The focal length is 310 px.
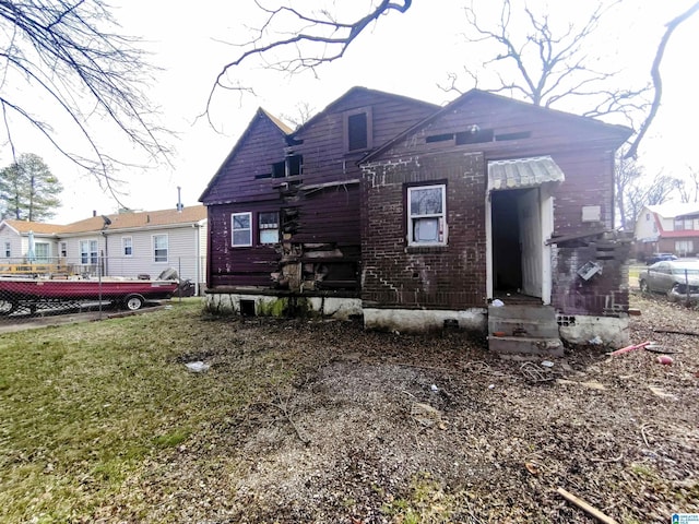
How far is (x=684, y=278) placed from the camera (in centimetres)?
1125

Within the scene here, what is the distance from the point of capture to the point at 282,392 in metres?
4.29

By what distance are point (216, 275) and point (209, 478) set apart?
940 cm

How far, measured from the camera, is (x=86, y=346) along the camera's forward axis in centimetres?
677

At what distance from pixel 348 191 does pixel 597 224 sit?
19.5 ft

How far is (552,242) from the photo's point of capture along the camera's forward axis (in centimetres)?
596

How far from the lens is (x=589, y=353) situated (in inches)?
217

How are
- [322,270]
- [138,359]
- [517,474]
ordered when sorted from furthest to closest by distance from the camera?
[322,270], [138,359], [517,474]

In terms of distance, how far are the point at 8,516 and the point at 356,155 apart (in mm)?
8917

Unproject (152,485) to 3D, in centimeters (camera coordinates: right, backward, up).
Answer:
(-161, -253, -182)

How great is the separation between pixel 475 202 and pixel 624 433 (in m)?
4.43

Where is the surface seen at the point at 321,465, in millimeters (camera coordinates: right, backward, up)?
(-244, -2725, -1788)

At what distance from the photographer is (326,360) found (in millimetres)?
5605

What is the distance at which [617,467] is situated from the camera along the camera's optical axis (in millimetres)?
2604

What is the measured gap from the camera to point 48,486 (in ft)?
8.41

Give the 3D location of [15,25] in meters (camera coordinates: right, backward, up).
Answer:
(-4.15, -3.86, 2.94)

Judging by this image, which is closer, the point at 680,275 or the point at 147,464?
the point at 147,464

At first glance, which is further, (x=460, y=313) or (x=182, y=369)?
(x=460, y=313)

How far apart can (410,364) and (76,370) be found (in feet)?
18.6

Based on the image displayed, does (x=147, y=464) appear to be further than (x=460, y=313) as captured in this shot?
No

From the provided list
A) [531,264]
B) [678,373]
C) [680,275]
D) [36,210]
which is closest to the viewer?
[678,373]

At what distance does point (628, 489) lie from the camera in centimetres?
236

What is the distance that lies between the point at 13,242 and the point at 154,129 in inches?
1145
